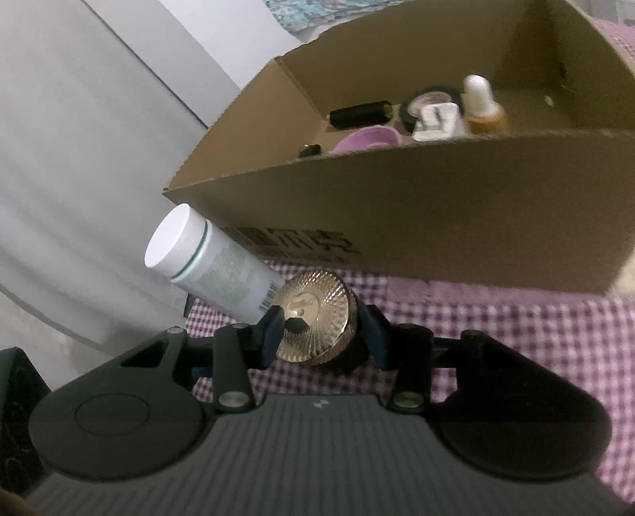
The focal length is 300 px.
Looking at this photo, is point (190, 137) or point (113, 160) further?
point (190, 137)

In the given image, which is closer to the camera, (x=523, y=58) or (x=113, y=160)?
(x=523, y=58)

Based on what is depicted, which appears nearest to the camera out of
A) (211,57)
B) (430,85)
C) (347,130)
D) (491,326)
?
(491,326)

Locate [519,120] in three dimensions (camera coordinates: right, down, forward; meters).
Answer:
(0.173, -0.113, 0.203)

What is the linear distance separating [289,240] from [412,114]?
183 millimetres

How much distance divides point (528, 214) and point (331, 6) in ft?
4.704

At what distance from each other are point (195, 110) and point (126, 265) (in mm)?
683

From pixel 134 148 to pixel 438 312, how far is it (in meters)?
1.190

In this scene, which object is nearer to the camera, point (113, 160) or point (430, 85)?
point (430, 85)

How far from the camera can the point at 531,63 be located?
0.604 ft

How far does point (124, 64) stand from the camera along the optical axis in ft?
2.681

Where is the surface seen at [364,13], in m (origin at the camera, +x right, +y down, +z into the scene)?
(0.180, -1.063, 1.016)

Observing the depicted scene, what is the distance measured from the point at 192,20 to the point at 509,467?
122.7 cm

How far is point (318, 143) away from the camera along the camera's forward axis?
0.352 metres

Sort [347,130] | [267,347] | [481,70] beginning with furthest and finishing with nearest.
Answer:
[347,130], [481,70], [267,347]

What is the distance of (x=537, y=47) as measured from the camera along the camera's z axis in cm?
16.6

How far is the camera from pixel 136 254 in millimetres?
954

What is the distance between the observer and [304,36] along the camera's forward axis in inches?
46.91

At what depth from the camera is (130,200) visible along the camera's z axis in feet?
3.059

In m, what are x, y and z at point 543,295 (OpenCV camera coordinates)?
(0.125, 0.027, 0.134)

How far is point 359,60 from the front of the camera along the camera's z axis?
271 mm

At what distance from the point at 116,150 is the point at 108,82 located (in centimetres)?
29.9

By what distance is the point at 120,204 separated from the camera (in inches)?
35.39
